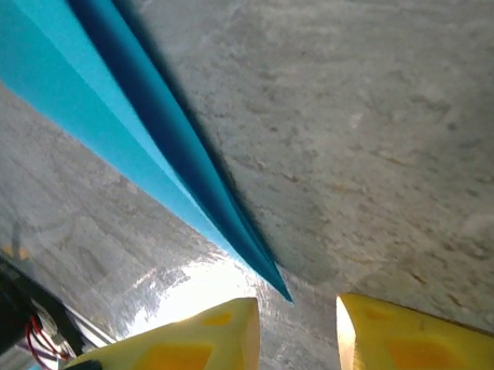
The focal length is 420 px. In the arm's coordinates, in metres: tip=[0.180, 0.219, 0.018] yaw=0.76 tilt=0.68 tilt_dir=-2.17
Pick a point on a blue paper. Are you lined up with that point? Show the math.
Blue paper: at (41, 17)
Going straight down, the gripper lands at: (319, 294)
Offset right in the picture ≈ -0.087 m
Offset up in the picture ≈ 0.052 m
Picture right, in the arm's axes = (cos(yaw), sin(yaw)) = (cos(0.76), sin(0.76)) = (0.725, 0.689)
Picture up, in the arm's axes = (-sin(yaw), cos(yaw)) = (-0.689, 0.725)
Move = offset right × picture right + offset up × picture up = -0.087 × (0.725, 0.689) + 0.052 × (-0.689, 0.725) = (-0.099, -0.022) m
Target = tip + move = (0.180, 0.219) + (-0.099, -0.022) = (0.081, 0.197) m
Distance to move = √((-0.099)² + (-0.022)²) = 0.101 m
Lined up (within 0.02 m)? 0.101 ≥ 0.02, so no
